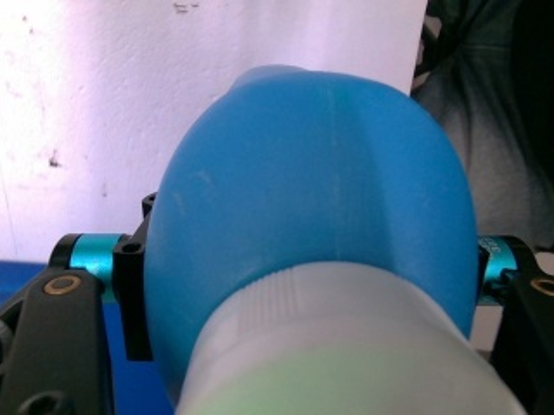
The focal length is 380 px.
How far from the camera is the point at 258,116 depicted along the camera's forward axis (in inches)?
3.31

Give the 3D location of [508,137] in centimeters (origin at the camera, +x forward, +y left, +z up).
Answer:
(37.5, -22.0, 6.7)

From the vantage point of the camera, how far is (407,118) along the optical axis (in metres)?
0.087

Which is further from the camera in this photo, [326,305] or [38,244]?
[38,244]

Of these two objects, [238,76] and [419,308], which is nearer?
[419,308]

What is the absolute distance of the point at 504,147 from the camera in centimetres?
37.5

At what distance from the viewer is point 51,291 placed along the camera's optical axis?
0.078 meters

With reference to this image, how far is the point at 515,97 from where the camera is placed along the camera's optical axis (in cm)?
35.8

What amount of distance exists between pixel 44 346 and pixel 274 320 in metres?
0.040

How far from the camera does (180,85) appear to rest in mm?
257

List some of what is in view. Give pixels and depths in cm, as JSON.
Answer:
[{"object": "bottle", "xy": [307, 197], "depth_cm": 7.8}]

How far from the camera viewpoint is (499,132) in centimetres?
37.7

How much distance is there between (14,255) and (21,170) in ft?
0.240

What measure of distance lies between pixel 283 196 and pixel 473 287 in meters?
0.050

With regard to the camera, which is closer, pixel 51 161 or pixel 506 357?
pixel 506 357

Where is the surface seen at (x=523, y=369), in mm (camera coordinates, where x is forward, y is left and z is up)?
(79, -49, -33)

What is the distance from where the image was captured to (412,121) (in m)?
0.087

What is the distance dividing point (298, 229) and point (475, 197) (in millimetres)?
360
